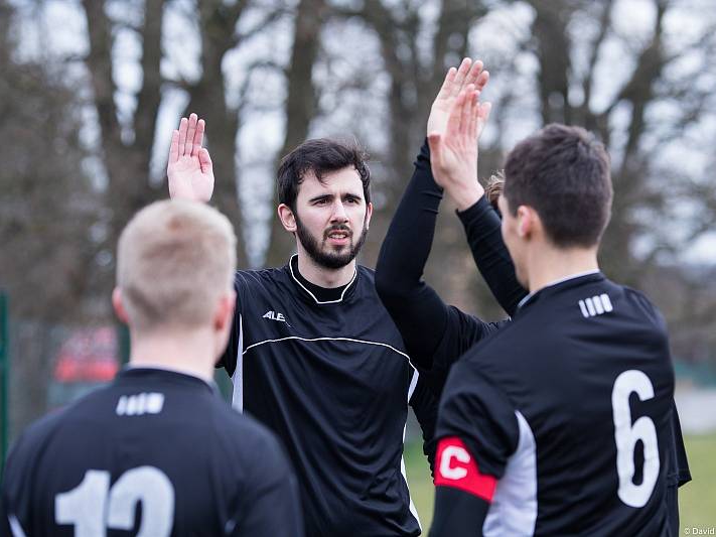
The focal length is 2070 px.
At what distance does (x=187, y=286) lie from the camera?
4.93m

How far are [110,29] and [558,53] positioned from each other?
13.7 m

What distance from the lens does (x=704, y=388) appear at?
2155 inches

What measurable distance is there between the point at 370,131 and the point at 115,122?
11.1 meters

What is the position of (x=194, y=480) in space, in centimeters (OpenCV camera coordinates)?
(-37, 48, 469)

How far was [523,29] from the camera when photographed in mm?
34725

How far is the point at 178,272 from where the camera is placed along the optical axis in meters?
4.94

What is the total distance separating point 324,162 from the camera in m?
8.58

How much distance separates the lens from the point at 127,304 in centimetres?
503

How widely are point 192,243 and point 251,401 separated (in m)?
3.16

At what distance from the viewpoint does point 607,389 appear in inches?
213

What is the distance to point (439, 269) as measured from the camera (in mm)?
38597

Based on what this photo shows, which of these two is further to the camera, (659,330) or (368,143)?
(368,143)

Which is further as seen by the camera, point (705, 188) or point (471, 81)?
point (705, 188)

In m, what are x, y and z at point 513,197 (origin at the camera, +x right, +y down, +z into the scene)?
(0.43, -0.19, 5.70)

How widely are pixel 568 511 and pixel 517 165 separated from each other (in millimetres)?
966

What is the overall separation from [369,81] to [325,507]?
2330 cm

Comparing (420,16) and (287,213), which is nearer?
(287,213)

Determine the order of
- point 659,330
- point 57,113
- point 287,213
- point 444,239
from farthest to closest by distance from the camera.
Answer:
point 444,239
point 57,113
point 287,213
point 659,330

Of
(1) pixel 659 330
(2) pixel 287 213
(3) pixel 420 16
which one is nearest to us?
(1) pixel 659 330

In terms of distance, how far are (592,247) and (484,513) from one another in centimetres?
90

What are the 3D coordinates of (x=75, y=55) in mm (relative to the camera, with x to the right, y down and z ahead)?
(-3632, -2727, 26617)

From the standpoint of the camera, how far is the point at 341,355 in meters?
8.14
